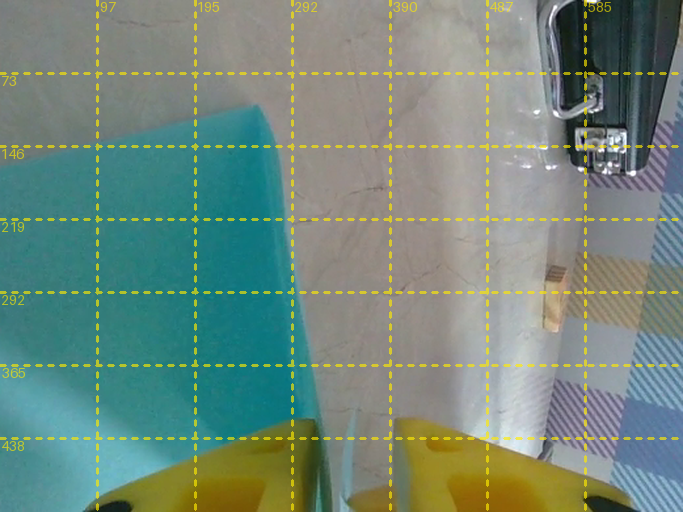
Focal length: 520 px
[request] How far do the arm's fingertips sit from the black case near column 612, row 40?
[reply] 38.1 centimetres, roughly.
